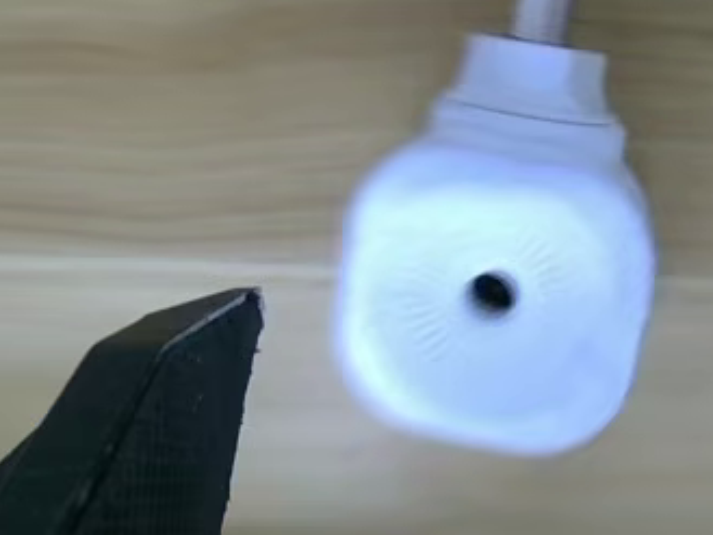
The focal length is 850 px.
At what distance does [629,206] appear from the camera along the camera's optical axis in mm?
131

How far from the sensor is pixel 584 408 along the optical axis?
0.140m

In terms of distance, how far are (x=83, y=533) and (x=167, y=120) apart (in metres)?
0.133

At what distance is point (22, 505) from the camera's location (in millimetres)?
67

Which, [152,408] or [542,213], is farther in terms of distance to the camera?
[542,213]

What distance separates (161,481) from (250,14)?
0.391 ft

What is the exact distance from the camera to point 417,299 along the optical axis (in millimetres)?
141

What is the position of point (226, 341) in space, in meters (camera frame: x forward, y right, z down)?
(0.096, -0.014, 0.008)

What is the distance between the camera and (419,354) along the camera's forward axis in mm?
143

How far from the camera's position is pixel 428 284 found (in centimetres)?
14.0

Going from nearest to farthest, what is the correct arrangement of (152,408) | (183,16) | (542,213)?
(152,408) → (542,213) → (183,16)

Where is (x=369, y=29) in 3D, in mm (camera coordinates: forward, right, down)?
(168, 3, -48)

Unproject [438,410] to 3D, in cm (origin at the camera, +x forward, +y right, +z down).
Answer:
(14.5, 1.4, 2.5)

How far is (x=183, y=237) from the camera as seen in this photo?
19.5cm

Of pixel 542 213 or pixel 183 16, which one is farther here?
pixel 183 16

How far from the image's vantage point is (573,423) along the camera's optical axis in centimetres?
14.1

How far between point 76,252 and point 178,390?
0.131 m

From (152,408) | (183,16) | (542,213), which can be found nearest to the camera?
(152,408)

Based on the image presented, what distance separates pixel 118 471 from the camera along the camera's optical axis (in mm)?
70

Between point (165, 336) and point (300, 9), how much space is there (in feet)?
0.344

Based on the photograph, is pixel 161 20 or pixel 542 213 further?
pixel 161 20
